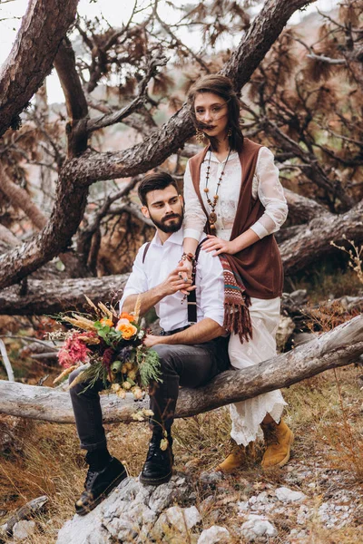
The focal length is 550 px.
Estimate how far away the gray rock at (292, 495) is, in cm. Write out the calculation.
Edges: (275, 490), (304, 499)
True size ≈ 15.3 cm
Size in the image = √((304 - 275)² + (499 - 490)²) = 30 px
Depth = focal length · true size / size in the image = 550 · 15.3 / 30 = 280.5 cm
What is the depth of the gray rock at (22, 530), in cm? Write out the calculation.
Edges: (12, 530), (34, 530)
True size ≈ 12.6 cm
Size in the image = 34 - 12 = 22 px
Depth = focal length · true size / size in the image = 550 · 12.6 / 22 = 315.0 cm
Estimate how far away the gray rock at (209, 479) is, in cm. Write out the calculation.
Edges: (199, 477), (223, 479)
True size ≈ 13.4 cm
Size in the image = √((223 - 199)² + (479 - 477)²) = 24 px
Depth = focal length · true size / size in the image = 550 · 13.4 / 24 = 307.1 cm
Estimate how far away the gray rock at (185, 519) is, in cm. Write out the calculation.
Edges: (166, 519), (201, 519)
True size ≈ 16.7 cm
Size in the image = 201 - 166 = 35 px
Depth = focal length · true size / size in the image = 550 · 16.7 / 35 = 262.4 cm
